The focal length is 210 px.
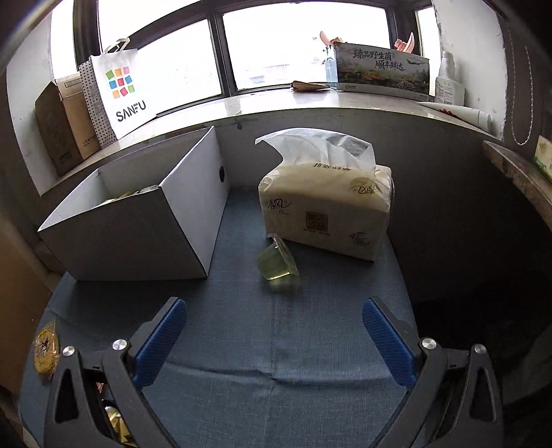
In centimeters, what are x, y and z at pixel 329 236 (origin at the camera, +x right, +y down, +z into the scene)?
(6.0, -0.2, 21.7)

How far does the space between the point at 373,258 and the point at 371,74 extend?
1.800 feet

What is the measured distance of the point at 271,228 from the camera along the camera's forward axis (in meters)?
0.252

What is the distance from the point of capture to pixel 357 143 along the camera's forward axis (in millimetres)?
147

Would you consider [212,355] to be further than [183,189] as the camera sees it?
No

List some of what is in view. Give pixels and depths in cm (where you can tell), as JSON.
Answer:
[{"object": "white box", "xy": [138, 227], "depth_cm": 17.9}, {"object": "tissue pack", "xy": [326, 210], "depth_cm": 19.7}, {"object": "small clear jelly cup", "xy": [278, 264]}]

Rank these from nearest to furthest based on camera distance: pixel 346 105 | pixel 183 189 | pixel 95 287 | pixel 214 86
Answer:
pixel 183 189, pixel 95 287, pixel 346 105, pixel 214 86

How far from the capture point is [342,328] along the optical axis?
16.9cm

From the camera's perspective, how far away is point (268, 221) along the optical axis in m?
0.245

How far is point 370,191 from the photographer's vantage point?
17.5 centimetres

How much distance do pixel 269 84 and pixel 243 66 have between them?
0.456ft

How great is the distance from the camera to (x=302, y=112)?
280mm

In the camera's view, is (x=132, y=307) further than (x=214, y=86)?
No

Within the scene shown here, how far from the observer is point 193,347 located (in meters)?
0.173

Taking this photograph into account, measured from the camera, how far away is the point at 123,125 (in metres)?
0.590

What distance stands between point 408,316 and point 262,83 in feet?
2.978

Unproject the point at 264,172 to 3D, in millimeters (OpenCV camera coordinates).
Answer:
(-13, -116, 359)

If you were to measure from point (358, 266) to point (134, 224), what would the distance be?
0.235 m
